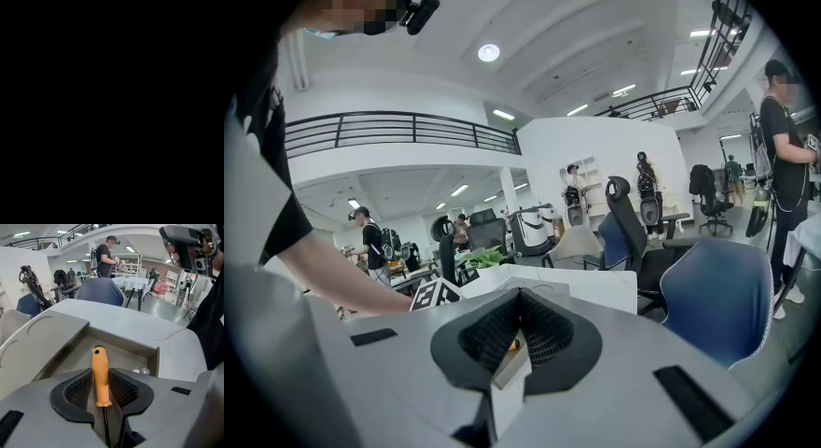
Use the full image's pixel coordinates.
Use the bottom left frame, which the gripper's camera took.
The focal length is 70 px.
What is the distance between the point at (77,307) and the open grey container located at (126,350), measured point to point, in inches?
11.6 in

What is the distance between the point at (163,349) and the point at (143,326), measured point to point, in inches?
3.6 in

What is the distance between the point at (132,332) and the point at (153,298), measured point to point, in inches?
132.7 in

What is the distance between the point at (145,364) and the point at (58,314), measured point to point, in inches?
10.0 in

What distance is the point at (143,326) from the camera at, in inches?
9.0 in

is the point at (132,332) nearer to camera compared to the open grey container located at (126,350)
Nope

